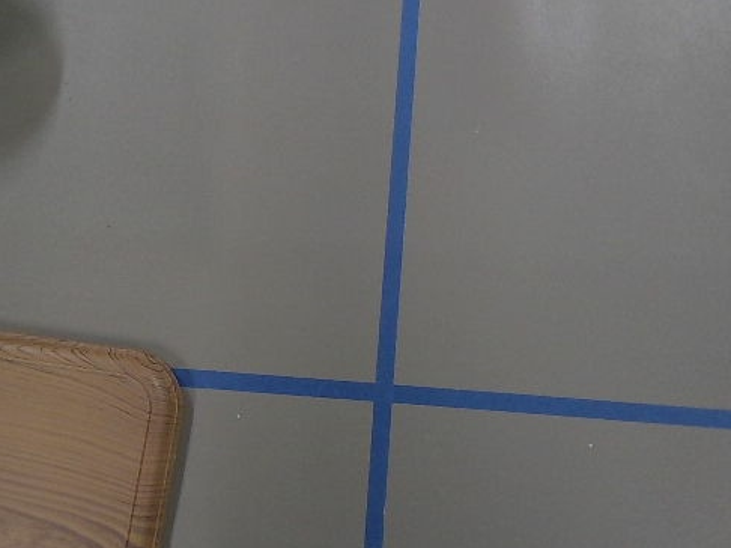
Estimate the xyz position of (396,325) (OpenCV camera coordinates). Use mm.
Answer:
(17, 29, 389)

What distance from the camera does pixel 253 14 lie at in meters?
0.42

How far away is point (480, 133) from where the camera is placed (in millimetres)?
403

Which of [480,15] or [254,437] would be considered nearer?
[254,437]

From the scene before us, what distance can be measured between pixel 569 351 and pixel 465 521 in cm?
10.7

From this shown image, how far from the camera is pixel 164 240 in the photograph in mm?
397

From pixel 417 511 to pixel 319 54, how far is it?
0.26 meters

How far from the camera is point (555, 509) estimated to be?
1.226 feet

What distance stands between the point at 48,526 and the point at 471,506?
221 millimetres

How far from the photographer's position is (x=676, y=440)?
1.239 ft

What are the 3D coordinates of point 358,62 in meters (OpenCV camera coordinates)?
(-0.004, -0.124, 0.411)

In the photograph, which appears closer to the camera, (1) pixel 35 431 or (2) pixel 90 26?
(1) pixel 35 431

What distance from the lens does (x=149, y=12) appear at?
417 millimetres

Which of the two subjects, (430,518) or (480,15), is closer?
(430,518)

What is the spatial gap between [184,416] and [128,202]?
0.413 feet

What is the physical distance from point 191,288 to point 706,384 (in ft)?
0.94

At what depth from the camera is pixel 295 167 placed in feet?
1.32

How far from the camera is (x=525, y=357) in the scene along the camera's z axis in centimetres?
38.5

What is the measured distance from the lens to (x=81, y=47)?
0.41 metres

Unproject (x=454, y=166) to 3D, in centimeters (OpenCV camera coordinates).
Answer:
(5.1, -6.2, 40.1)

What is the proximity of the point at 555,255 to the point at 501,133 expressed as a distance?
77 mm
